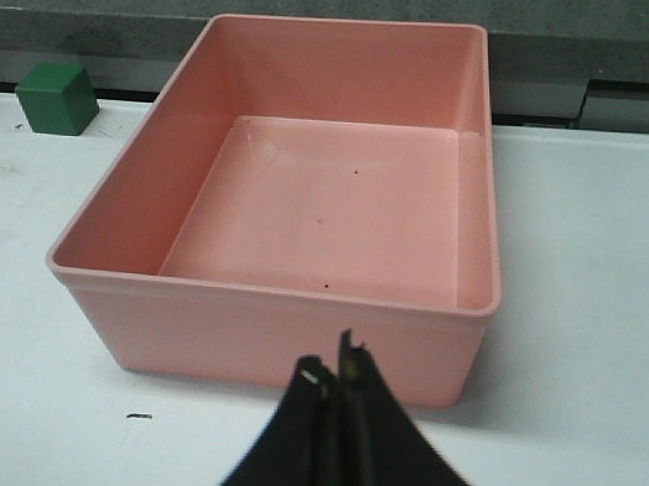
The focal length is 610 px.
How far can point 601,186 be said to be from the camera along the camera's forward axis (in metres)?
0.517

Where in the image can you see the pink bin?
[266,323]

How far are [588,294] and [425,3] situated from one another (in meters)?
0.308

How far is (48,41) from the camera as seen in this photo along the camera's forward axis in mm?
598

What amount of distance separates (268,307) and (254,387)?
91 millimetres

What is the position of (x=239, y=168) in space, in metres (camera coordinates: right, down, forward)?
(-0.075, -0.066, 0.541)

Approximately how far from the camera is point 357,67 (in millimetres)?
548

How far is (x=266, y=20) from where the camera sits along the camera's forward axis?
0.531 metres

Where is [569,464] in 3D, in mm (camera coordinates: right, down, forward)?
(136, 123, 344)

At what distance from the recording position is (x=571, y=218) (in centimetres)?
49.0

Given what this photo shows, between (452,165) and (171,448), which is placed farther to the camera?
(452,165)

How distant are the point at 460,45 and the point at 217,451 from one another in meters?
0.376

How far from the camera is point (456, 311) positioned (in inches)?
11.58

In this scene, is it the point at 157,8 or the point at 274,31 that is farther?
the point at 157,8

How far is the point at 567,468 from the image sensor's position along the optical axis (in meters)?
0.342

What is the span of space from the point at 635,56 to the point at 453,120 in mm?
157

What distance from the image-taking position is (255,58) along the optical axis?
558 mm
